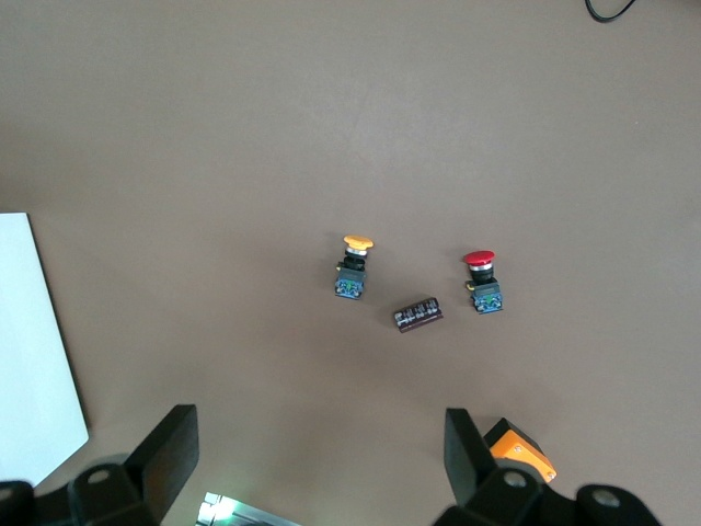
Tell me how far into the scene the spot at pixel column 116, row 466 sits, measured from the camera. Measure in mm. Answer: From the lens, the spot at pixel column 116, row 466 is about 116mm away.
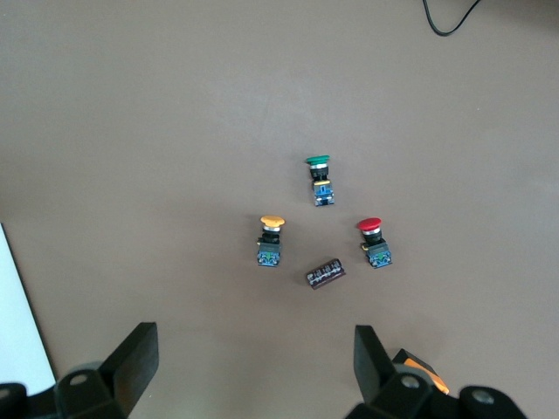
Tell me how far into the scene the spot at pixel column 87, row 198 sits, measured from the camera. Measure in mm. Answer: From the lens, the spot at pixel column 87, row 198 is about 568mm away.
